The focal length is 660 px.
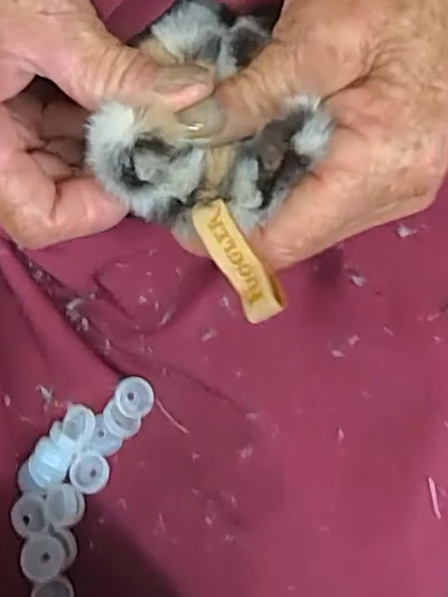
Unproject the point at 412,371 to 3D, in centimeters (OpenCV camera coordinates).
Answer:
(6.6, 2.5, 24.7)

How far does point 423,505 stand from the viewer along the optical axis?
0.765 ft

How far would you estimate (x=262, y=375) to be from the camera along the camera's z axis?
0.820 feet

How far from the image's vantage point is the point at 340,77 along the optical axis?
0.573 feet

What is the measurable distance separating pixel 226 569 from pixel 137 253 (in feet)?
0.399

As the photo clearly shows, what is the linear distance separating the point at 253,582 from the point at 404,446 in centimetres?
6.8

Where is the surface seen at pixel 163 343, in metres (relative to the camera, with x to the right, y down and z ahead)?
(-0.025, 0.017, 0.268)

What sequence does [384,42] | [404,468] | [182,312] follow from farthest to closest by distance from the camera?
1. [182,312]
2. [404,468]
3. [384,42]

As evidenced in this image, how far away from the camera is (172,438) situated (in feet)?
0.912

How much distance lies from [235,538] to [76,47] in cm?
17.2

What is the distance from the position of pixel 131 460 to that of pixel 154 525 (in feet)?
0.109

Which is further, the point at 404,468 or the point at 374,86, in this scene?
the point at 404,468

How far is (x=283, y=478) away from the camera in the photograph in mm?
232

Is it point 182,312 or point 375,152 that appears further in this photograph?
point 182,312

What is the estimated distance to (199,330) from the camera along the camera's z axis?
0.856 ft

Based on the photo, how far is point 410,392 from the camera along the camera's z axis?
24.5 cm

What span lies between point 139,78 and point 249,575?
0.546ft

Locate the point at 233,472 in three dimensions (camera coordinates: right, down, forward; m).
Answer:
(0.002, 0.061, 0.245)

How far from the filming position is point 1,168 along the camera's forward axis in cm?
17.4

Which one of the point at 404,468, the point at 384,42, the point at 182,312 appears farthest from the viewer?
the point at 182,312

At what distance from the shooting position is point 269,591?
228mm

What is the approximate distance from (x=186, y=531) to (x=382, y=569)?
0.070 metres
